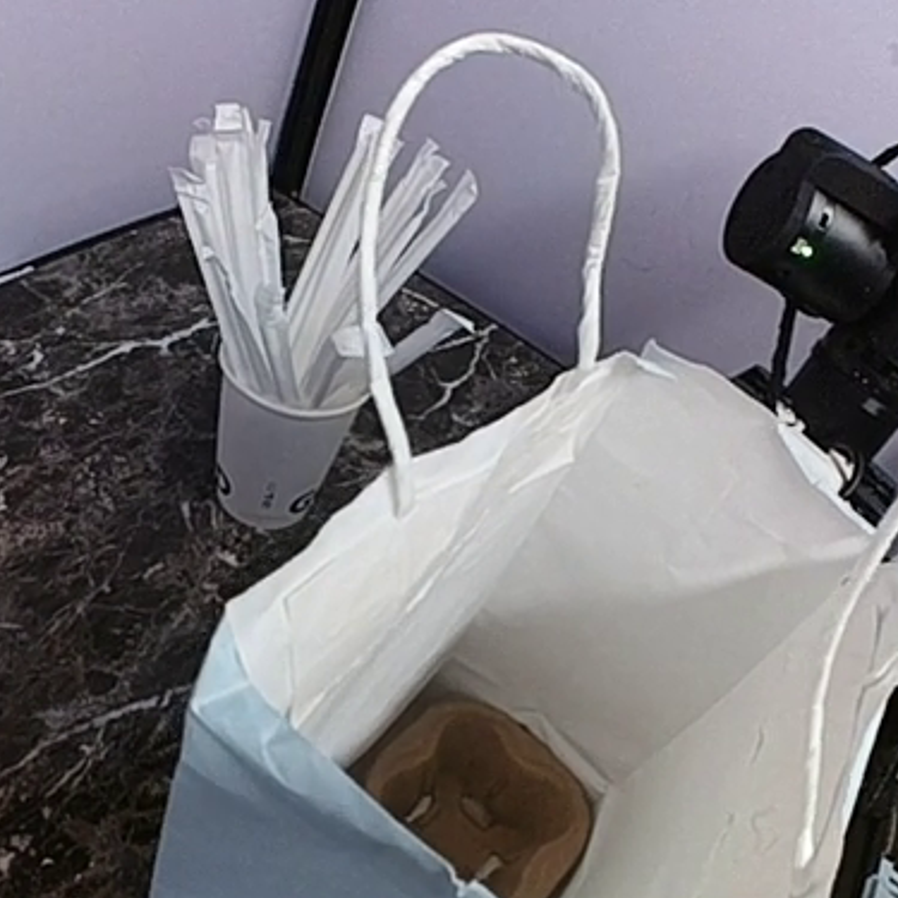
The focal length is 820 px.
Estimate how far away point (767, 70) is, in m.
0.554
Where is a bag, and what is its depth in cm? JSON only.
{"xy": [635, 568], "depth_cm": 31.7}
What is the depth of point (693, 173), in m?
0.639
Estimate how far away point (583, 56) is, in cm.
63.5
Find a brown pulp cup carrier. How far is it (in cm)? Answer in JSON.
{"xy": [477, 786], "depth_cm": 41.6}
